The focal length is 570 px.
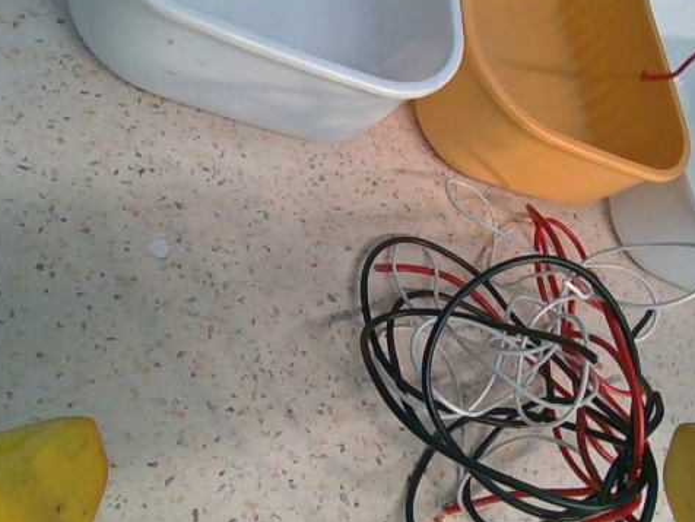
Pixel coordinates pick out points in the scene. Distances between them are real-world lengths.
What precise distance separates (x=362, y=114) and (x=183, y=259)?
0.308 ft

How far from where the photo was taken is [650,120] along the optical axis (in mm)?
322

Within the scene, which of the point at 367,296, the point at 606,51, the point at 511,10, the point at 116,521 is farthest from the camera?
the point at 511,10

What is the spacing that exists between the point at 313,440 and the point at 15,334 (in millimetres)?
108

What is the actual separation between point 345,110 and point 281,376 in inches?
4.29

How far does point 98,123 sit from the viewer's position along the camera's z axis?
0.728 ft

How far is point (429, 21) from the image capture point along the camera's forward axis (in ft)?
0.84

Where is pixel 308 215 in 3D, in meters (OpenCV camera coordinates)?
(-0.017, -0.020, 0.254)

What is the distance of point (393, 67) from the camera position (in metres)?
0.27

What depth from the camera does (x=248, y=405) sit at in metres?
0.21

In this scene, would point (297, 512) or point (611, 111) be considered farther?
point (611, 111)

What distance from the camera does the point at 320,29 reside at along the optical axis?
0.966 ft

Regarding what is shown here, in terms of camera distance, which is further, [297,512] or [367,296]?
[367,296]

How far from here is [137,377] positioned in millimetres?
197

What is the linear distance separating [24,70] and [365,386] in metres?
0.18

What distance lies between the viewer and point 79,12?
0.21 meters

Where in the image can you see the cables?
(521, 394)

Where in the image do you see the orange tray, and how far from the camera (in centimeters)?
(494, 116), 25.2 centimeters

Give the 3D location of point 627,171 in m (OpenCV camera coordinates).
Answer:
(0.137, -0.044, 0.270)
